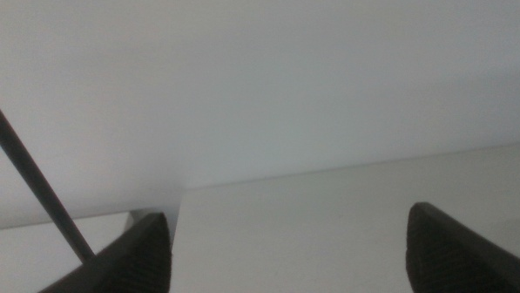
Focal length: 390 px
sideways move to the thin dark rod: Left 24.9 cm.
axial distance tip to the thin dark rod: 24.0 cm.
